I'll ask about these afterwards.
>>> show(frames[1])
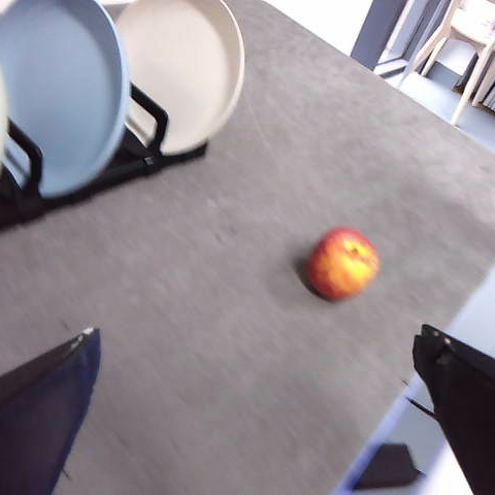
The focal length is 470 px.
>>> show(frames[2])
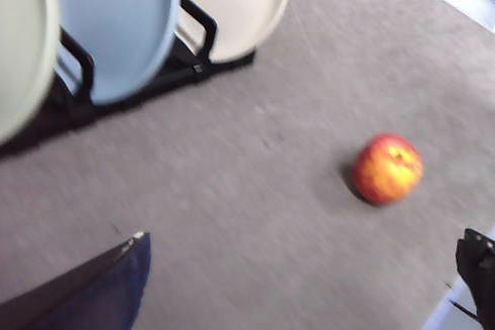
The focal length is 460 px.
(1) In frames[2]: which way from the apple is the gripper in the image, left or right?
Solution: Left
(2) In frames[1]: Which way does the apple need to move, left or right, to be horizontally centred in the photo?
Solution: Left
